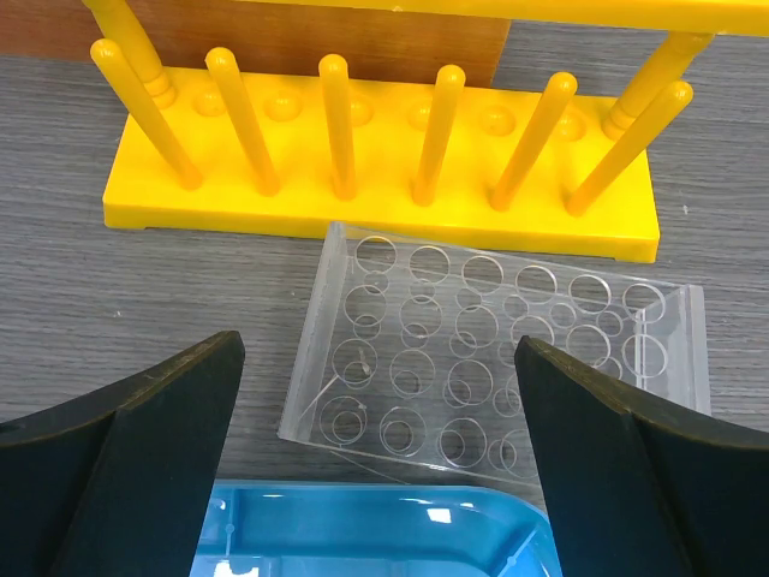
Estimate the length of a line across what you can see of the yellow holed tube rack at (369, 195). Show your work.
Physical span ≈ 22.6 cm
Opposite edges: (123, 134), (648, 169)
Span in the image = √((648 - 123)² + (169 - 134)²) = 526 px
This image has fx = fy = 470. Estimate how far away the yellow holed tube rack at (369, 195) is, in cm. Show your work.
Depth = focal length · physical span / span in the image = 470 · 22.6 / 526 = 20.2 cm
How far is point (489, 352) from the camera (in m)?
0.187
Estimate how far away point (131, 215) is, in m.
0.194
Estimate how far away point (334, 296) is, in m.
0.178
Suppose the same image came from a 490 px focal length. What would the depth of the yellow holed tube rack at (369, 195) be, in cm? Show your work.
Depth = focal length · physical span / span in the image = 490 · 22.6 / 526 = 21.1 cm
